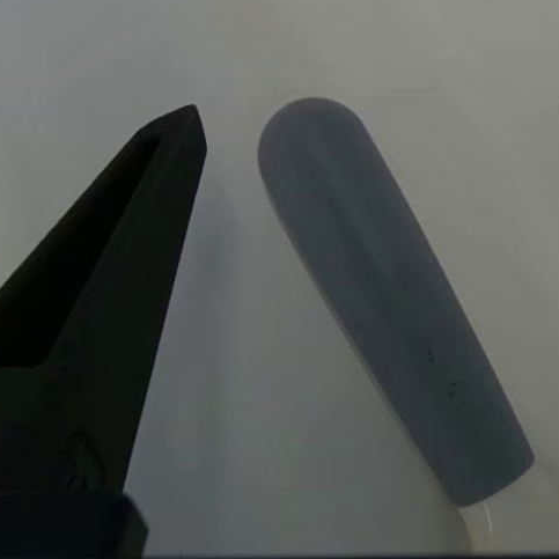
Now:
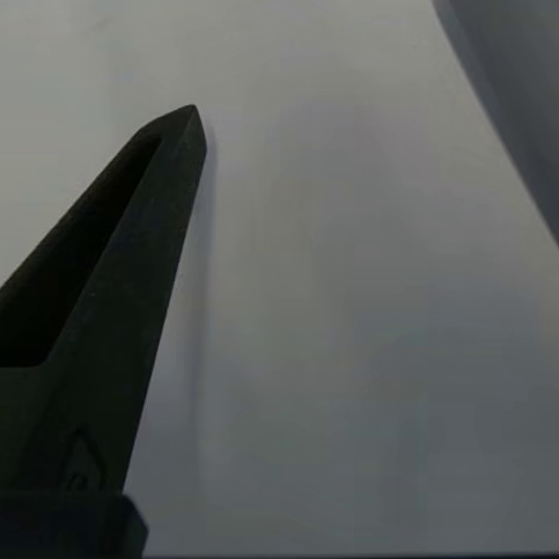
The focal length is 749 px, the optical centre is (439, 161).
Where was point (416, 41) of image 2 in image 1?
[252, 223]
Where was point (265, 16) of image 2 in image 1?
hidden
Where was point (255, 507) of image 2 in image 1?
out of view
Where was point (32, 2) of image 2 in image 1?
out of view
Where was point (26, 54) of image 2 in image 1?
out of view
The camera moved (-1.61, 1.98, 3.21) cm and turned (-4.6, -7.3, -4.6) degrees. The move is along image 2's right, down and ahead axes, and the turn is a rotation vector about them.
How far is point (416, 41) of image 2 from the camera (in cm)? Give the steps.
In image 1: (252, 223)
Lens distortion: small
With the camera's turn undone = (252, 223) rotated by (4.6, 7.3, 4.6) degrees = (349, 151)
Shift in y = 151 - 41 = 110 px
Pixels from centre = 151 - 161 = -10 px
Depth = (focal length × move down - pixels from centre × move ahead) / shift = (749 × 1.98 - (-10) × 3.21) / 110 = (1483.02 - (-32.1)) / 110 = 1515.12 / 110 = 13.8 cm
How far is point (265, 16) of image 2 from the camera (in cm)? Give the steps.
In image 1: hidden, so can't triangulate
Depth ≈ 14.0 cm
